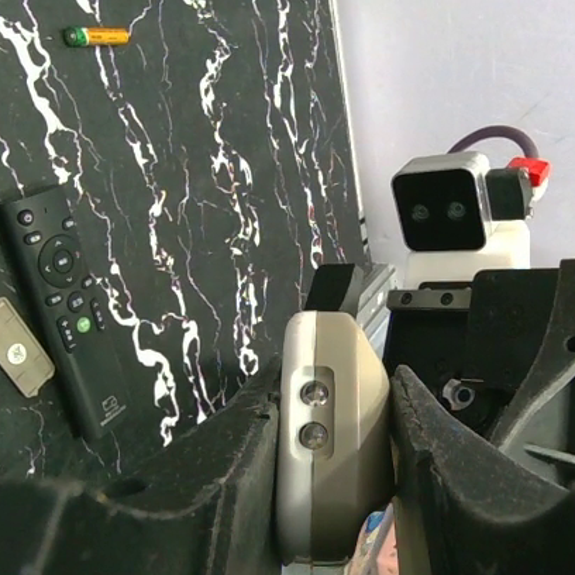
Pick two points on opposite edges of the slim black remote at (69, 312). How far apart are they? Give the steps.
Physical size: about 14.6 cm
Edges: (26, 198), (112, 424)
Size in the image = sqrt((112 - 26)^2 + (424 - 198)^2) = 242 px
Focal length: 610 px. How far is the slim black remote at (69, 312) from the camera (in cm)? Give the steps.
Depth = focal length * physical size / size in the image = 610 * 14.6 / 242 = 36.8 cm
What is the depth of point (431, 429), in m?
0.098
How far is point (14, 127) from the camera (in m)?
0.324
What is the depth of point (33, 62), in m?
0.332
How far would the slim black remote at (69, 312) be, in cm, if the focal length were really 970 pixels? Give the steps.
Depth = focal length * physical size / size in the image = 970 * 14.6 / 242 = 58.5 cm
